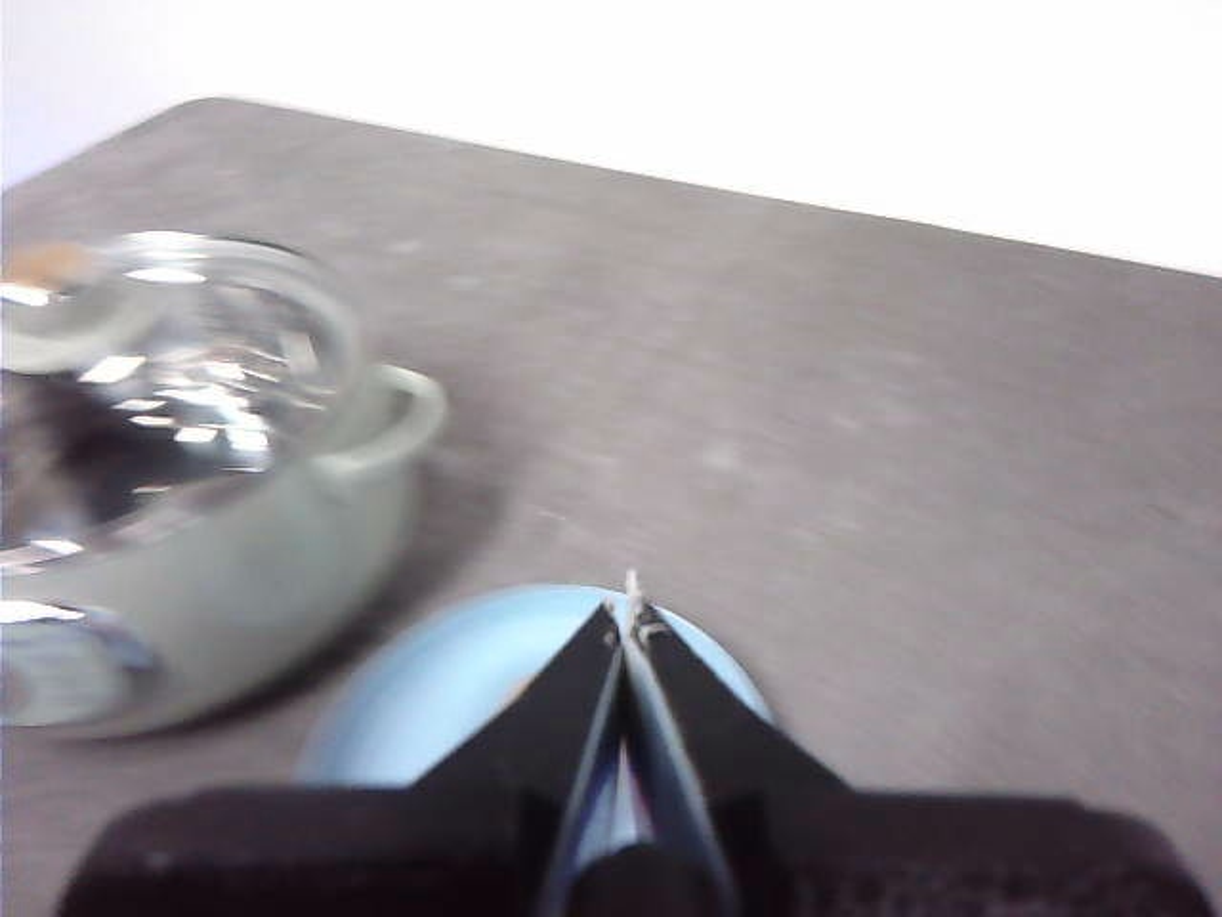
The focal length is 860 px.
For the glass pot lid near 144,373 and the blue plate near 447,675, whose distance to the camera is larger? The glass pot lid.
